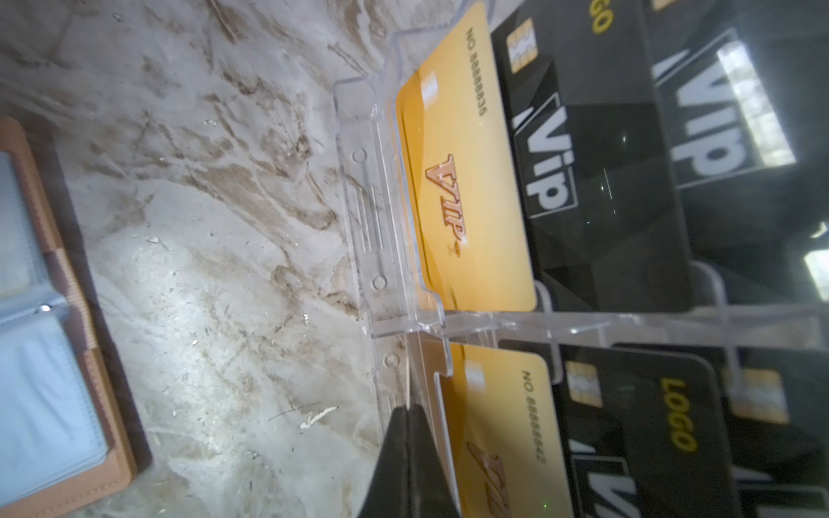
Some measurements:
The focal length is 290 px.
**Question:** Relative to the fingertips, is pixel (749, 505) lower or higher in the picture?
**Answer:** lower

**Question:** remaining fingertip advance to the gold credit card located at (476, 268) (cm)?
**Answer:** 2.3

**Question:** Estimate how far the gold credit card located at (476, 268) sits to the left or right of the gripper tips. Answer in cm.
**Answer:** right: 2.2

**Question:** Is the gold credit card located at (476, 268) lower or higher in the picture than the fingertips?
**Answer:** higher

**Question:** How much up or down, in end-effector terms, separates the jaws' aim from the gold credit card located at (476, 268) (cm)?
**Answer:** up: 4.1

